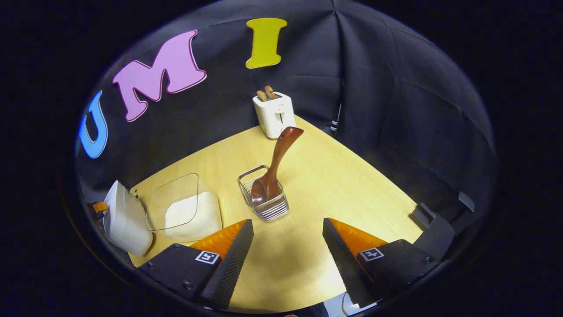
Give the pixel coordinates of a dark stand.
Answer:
(433, 228)

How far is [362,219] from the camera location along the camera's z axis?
246 mm

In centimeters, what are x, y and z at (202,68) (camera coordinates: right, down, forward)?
(-27.6, -37.1, 32.8)

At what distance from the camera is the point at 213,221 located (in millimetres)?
262

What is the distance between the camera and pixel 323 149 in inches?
17.93

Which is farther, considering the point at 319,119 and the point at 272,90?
the point at 319,119

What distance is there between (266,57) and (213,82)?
0.249 metres

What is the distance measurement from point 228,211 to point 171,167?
1.556 feet

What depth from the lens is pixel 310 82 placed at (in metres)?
0.575

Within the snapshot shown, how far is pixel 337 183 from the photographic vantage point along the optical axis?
34.0 centimetres

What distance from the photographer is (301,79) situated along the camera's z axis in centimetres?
56.1

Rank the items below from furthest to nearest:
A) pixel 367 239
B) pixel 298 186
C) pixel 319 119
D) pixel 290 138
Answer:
pixel 319 119, pixel 298 186, pixel 290 138, pixel 367 239

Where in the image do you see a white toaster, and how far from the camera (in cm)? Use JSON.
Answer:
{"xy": [275, 112], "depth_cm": 47.3}

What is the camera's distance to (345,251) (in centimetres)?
7.5

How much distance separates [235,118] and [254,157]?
10.16 inches

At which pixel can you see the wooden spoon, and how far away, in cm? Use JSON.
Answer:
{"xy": [275, 165], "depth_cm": 24.8}

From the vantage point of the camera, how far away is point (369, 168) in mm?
349

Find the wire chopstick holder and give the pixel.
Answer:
(264,200)

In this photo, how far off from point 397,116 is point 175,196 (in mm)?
862

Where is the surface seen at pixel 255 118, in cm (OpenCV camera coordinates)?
(-13.2, -24.3, 65.4)

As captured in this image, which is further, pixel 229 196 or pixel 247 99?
pixel 247 99

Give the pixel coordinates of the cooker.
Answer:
(126,220)
